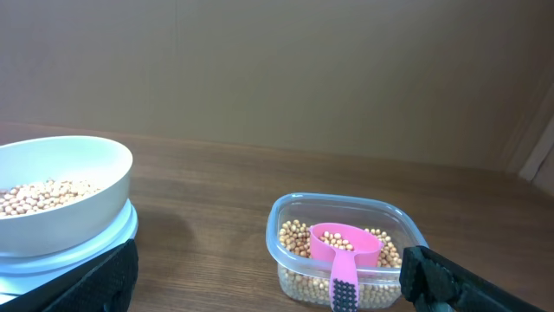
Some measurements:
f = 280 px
How much further along its pointing direction must the tool tip go to reach the level of the scale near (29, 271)?
[a] 17.6 centimetres
[b] 7.7 centimetres
[c] 11.7 centimetres
[c]
How much further along its pointing direction must the tool tip go to reach the level of the pink plastic scoop?
[a] 35.7 centimetres
[b] 6.6 centimetres
[c] 11.6 centimetres
[d] 20.4 centimetres
[c]
How much further along its pointing direction must the tool tip go to reach the level of the white bowl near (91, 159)?
[a] 25.4 centimetres
[b] 55.6 centimetres
[a]
How far must the end effector travel sideways and vertically to aim directly at the pink plastic scoop?
[a] left: 6.2 centimetres and up: 11.6 centimetres
[b] right: 6.2 centimetres and down: 11.6 centimetres
[c] right: 6.2 centimetres and up: 11.6 centimetres
[d] left: 6.2 centimetres and down: 11.6 centimetres
[b]
Determine the lateral and vertical displacement of the end effector required to align it with the scale in the tool frame.
[a] left: 22.7 centimetres and up: 13.4 centimetres
[b] left: 22.7 centimetres and down: 13.4 centimetres
[c] right: 22.7 centimetres and down: 13.4 centimetres
[d] right: 22.7 centimetres and up: 13.4 centimetres
[b]
